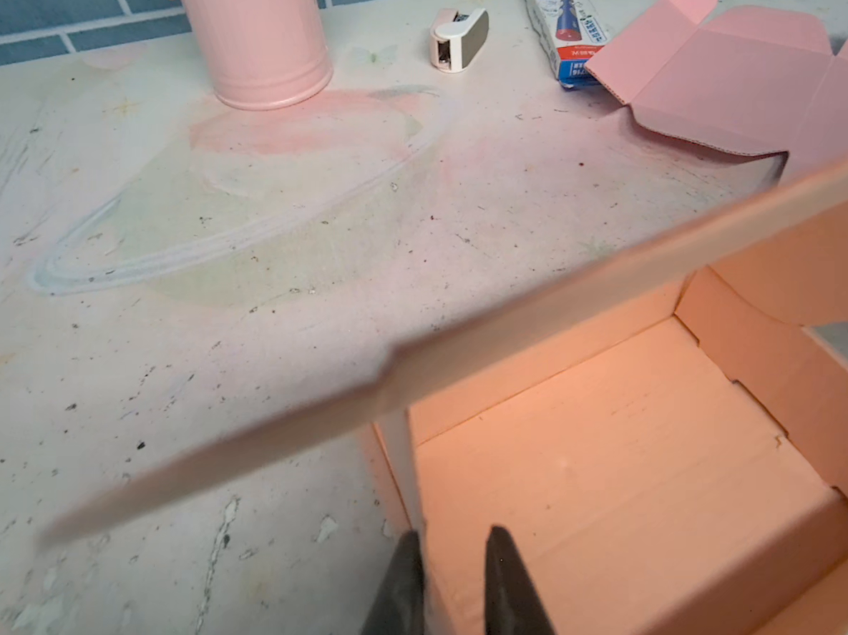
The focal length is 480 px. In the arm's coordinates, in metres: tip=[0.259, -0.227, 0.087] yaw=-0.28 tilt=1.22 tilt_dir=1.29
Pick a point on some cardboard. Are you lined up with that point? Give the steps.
Cardboard: at (718, 495)
Where the gripper would land, going straight down: (443, 628)
Offset right in the image ≈ 0.100 m
Offset up in the image ≈ 0.036 m
Image right, in the arm's axes = (cos(yaw), sin(yaw)) = (cos(-0.28), sin(-0.28)) = (0.961, -0.276)
Image up, in the arm's axes = (-sin(yaw), cos(yaw)) = (0.276, 0.961)
Move = offset right × image right + offset up × image up = 0.100 × (0.961, -0.276) + 0.036 × (0.276, 0.961) = (0.106, 0.007) m
Goal = tip + move = (0.259, -0.227) + (0.106, 0.007) = (0.365, -0.220) m
Length of the move = √(0.106² + 0.007²) = 0.106 m
Lined up (within 0.02 m)? 0.106 ≥ 0.02, so no
